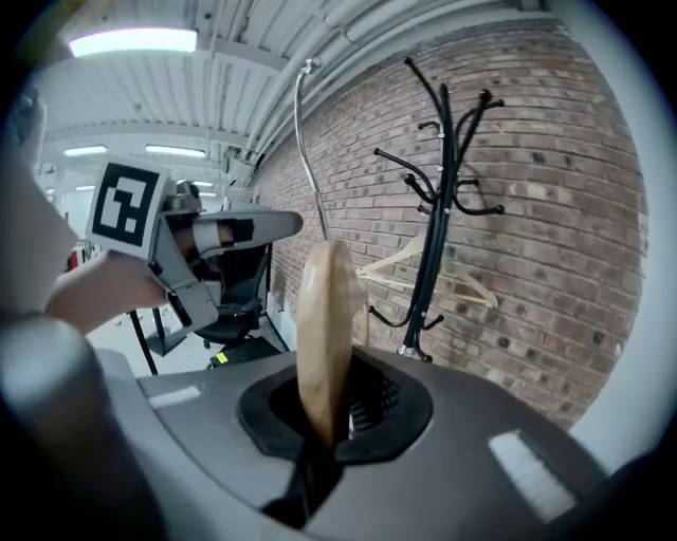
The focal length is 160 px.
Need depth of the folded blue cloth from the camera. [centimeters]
No folded blue cloth visible.
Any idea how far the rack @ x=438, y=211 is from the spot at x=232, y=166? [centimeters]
427.0
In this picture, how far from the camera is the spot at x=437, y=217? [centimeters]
31.4
